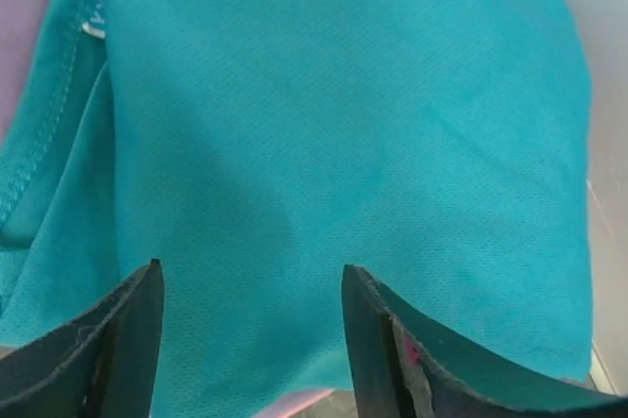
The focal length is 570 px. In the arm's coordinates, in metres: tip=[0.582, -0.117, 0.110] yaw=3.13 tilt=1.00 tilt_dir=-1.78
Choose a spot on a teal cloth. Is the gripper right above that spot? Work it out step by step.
Teal cloth: at (337, 75)
Where the gripper would land: (233, 276)
Error right in the picture ≈ 0.034 m
Error up in the picture ≈ 0.063 m
Picture right, in the arm's axes = (cos(yaw), sin(yaw)) = (cos(3.13), sin(3.13)) = (-1.000, 0.012)
Picture up, in the arm's axes = (-sin(yaw), cos(yaw)) = (-0.012, -1.000)
Move = error right * picture right + error up * picture up = 0.034 * (-1.000, 0.012) + 0.063 * (-0.012, -1.000) = (-0.035, -0.063) m
New position = tip + move = (0.582, -0.117) + (-0.035, -0.063) = (0.547, -0.180) m
Distance to move = sqrt((-0.035)^2 + (-0.063)^2) = 0.072 m
Lined up (within 0.02 m)? 0.072 >= 0.02, so no
